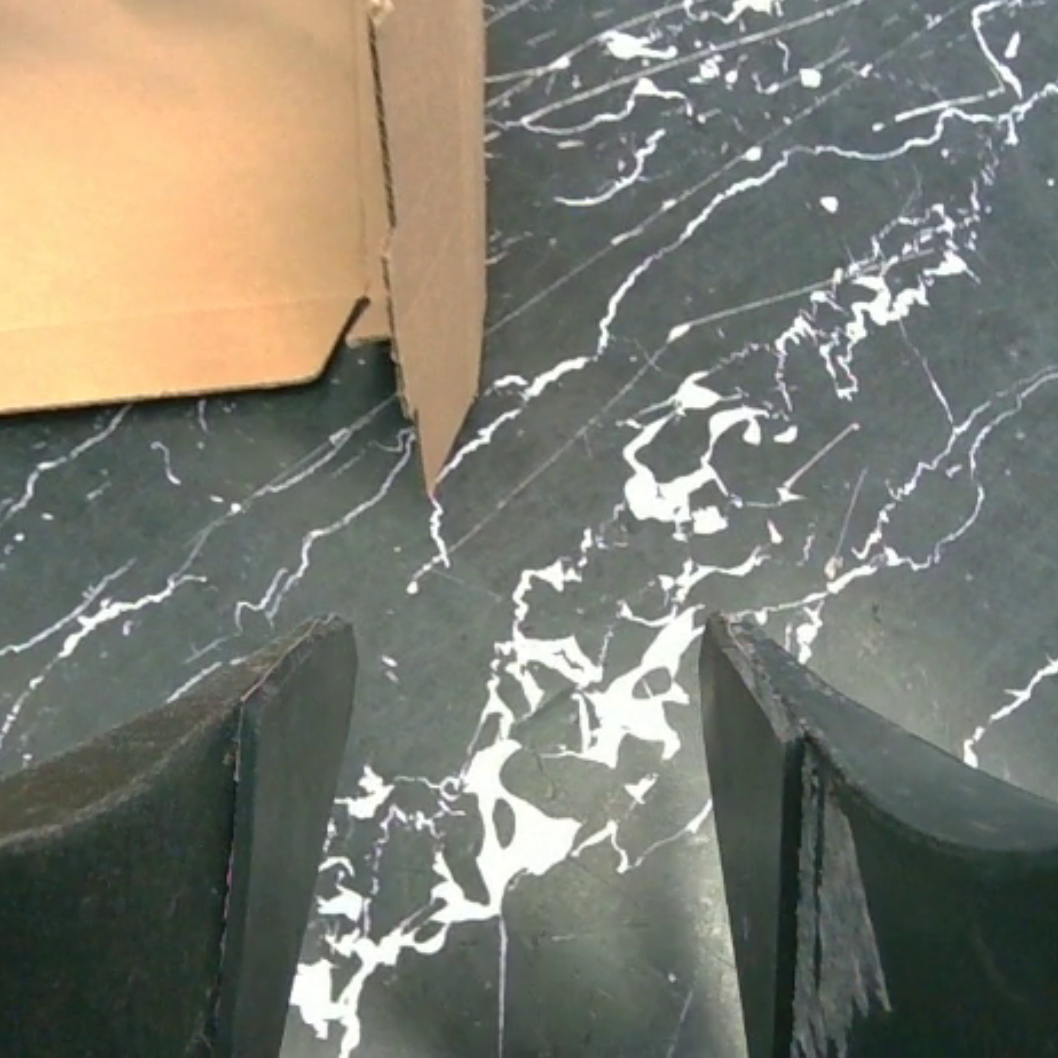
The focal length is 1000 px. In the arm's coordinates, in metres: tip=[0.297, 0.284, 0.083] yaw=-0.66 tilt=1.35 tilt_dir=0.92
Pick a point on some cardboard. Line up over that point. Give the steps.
Cardboard: at (136, 193)
Where the gripper would land: (538, 750)
Gap right in the image ≈ -0.112 m
Gap up in the image ≈ 0.155 m
Image right, in the arm's axes = (cos(yaw), sin(yaw)) = (cos(-0.66), sin(-0.66)) = (0.790, -0.613)
Image up, in the arm's axes = (-sin(yaw), cos(yaw)) = (0.613, 0.790)
Move = gap right × image right + gap up × image up = -0.112 × (0.790, -0.613) + 0.155 × (0.613, 0.790) = (0.007, 0.191) m
Target = tip + move = (0.297, 0.284) + (0.007, 0.191) = (0.304, 0.475) m
Length of the move = √(0.007² + 0.191²) = 0.191 m
Lined up to begin with (within 0.02 m)? 0.191 ≥ 0.02, so no
